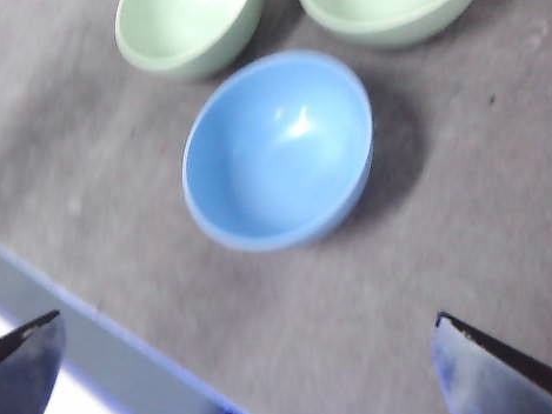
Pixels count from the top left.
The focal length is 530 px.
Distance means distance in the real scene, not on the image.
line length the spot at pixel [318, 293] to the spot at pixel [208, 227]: 87 mm.
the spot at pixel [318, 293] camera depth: 361 mm.
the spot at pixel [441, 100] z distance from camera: 375 mm.
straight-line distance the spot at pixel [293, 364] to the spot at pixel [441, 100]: 207 mm.
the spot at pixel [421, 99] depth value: 382 mm.
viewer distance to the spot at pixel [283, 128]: 407 mm.
